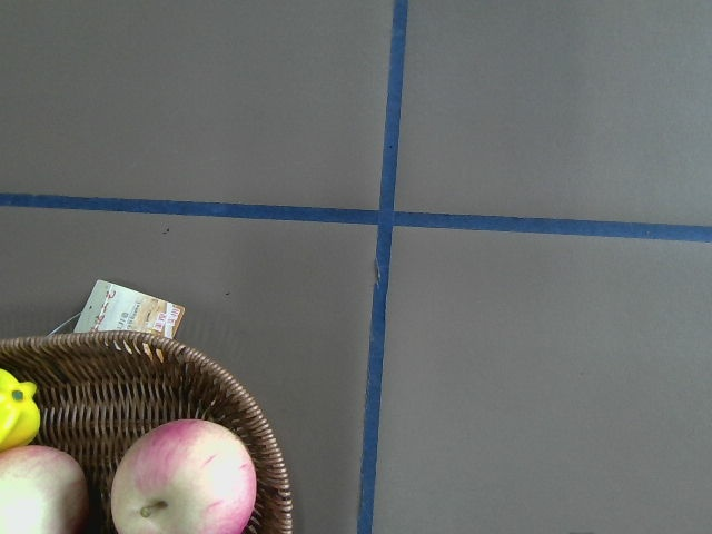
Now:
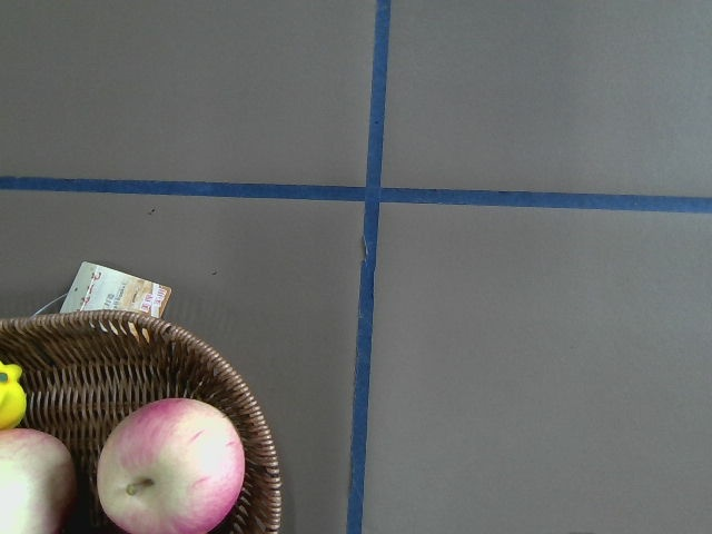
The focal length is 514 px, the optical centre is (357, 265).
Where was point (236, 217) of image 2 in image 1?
[250, 238]
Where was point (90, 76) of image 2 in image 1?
[108, 96]
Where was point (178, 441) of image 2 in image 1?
[192, 464]
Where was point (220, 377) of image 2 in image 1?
[233, 399]
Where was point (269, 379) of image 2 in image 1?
[281, 400]
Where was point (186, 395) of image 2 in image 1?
[198, 414]
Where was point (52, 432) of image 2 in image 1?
[65, 448]
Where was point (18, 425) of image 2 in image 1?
[31, 442]
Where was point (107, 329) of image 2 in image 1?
[121, 349]
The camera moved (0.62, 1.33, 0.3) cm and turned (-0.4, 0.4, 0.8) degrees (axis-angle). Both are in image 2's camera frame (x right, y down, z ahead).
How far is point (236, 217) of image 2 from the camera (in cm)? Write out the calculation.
Same point in image 1: (250, 238)
Lens distortion: small
Corrected for the turn = (250, 238) rotated by (0.4, -0.4, -0.8) degrees = (246, 236)
Disparity in y = 236 - 217 = 19 px
Pixels from centre = 236 - 265 = -29 px
Depth = (focal length × move down - pixels from centre × move ahead) / disparity = (514 × 1.33 - (-29) × 0.3) / 19 = (683.62 - (-8.7)) / 19 = 692.32 / 19 = 36.4 cm
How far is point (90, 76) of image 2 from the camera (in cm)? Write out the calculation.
Same point in image 1: (108, 96)
Lens distortion: small
Corrected for the turn = (108, 96) rotated by (0.4, -0.4, -0.8) degrees = (101, 95)
Disparity in y = 95 - 76 = 19 px
Pixels from centre = 95 - 265 = -170 px
Depth = (focal length × move down - pixels from centre × move ahead) / disparity = (514 × 1.33 - (-170) × 0.3) / 19 = (683.62 - (-51)) / 19 = 734.62 / 19 = 38.7 cm
